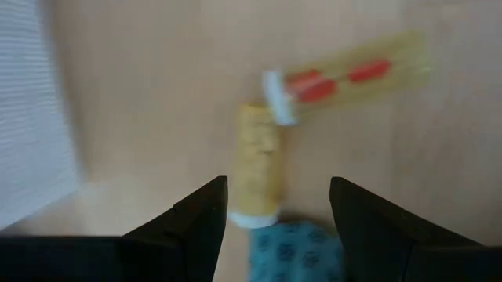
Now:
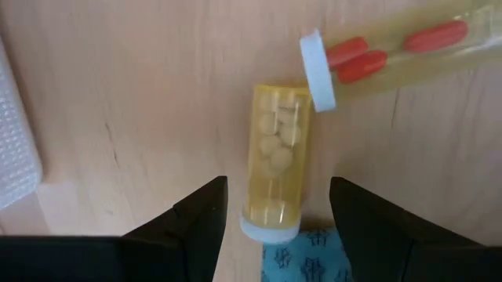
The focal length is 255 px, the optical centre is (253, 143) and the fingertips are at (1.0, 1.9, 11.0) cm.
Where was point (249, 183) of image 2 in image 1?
[236, 181]
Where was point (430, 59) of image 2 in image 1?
[367, 84]
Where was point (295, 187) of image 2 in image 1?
[271, 184]
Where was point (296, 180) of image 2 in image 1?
[272, 178]
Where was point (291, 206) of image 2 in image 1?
[268, 199]
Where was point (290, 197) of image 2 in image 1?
[267, 192]
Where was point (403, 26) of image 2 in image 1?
[345, 61]
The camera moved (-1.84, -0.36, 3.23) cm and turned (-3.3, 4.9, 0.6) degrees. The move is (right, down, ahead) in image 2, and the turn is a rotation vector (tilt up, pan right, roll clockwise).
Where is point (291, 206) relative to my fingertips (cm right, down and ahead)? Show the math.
Match in image 1: (268, 199)
Lens distortion: small
Corrected for the turn = (268, 199) rotated by (3.3, -4.9, -0.6) degrees = (247, 184)
Shift in x = 247 − 291 = -44 px
Pixels from centre = 247 − 253 = -6 px
Depth = (focal length × move right − pixels from centre × move ahead) / shift = (255 × (-1.84) − (-6) × 3.23) / (-44) = (-469.2 − (-19.38)) / (-44) = -449.82 / (-44) = 10.2 cm
Right of the camera = (x − centre x) × depth / focal length = (291 − 253) × 10.2 / 255 = 1.5 cm
Down from the camera = (y − centre y) × depth / focal length = (206 − 143) × 10.2 / 255 = 2.5 cm
Offset = (right, down, depth) − fingertips = (1.5, 2.5, 10.2) − (1.0, 1.9, 11.0) = (0.5, 0.6, -0.8) cm
If I closed now, would that point be between the fingertips? yes
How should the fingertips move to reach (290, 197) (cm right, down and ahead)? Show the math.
Match in image 1: (267, 192)
Lens distortion: small
Corrected for the turn = (267, 192) rotated by (3.3, -4.9, -0.6) degrees = (246, 177)
Shift in x = 246 − 290 = -44 px
Pixels from centre = 246 − 253 = -7 px
Depth = (focal length × move right − pixels from centre × move ahead) / shift = (255 × (-1.84) − (-7) × 3.23) / (-44) = (-469.2 − (-22.61)) / (-44) = -446.59 / (-44) = 10.1 cm
Right of the camera = (x − centre x) × depth / focal length = (290 − 253) × 10.1 / 255 = 1.5 cm
Down from the camera = (y − centre y) × depth / focal length = (197 − 143) × 10.1 / 255 = 2.1 cm
Offset = (right, down, depth) − fingertips = (1.5, 2.1, 10.1) − (1.0, 1.9, 11.0) = (0.5, 0.2, -0.9) cm
If I closed now, would that point be between the fingertips? yes
